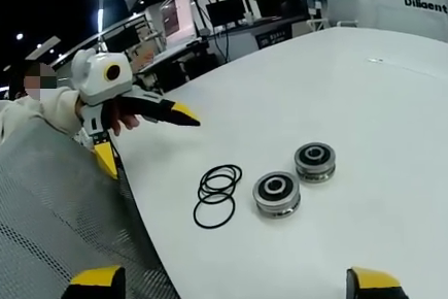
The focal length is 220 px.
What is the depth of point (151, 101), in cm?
29.1
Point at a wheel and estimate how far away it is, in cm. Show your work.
Position in the image: (276, 193)
Edges: (252, 193), (299, 193)
Span in the image = 299 - 252 = 47 px
True span ≈ 4.0 cm
Depth = focal length · true span / span in the image = 220 · 4.0 / 47 = 18.7 cm
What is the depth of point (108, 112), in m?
0.283
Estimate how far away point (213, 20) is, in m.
2.279
